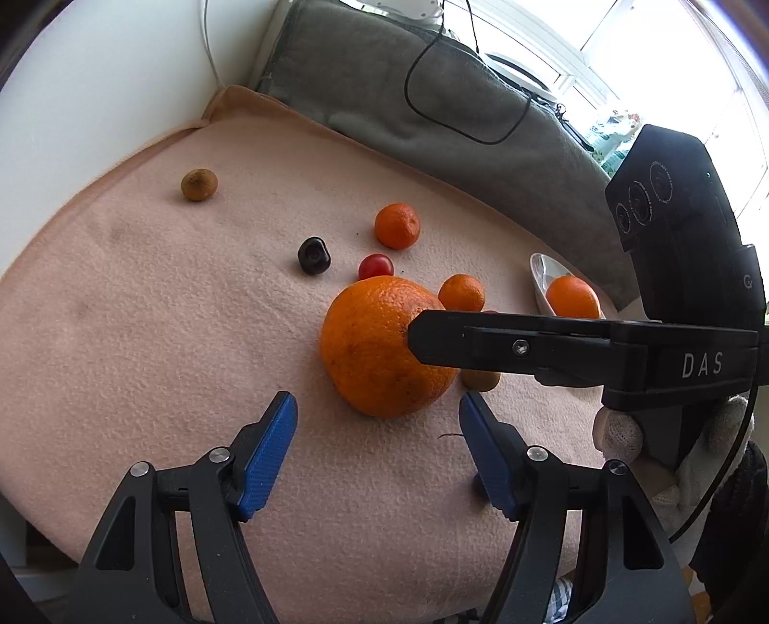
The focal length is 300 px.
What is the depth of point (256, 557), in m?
0.083
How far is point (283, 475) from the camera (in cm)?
11.1
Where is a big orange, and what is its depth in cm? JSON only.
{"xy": [369, 363], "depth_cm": 12.5}
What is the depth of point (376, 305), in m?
0.131
